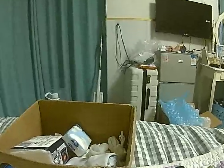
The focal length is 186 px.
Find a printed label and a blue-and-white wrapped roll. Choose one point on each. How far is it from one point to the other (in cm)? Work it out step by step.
Printed label: at (36, 148), depth ≈ 28.6 cm
Blue-and-white wrapped roll: at (77, 142), depth ≈ 36.1 cm
Gap in the image plane ≈ 6.0 cm
Depth gap = 36.1 - 28.6 = 7.5 cm
Total distance = √(gap in the image plane² + depth gap²) = √(6.0² + 7.5²) = 9.6 cm
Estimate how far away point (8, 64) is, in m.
1.730
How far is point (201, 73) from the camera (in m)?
1.846
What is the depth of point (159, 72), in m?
1.723
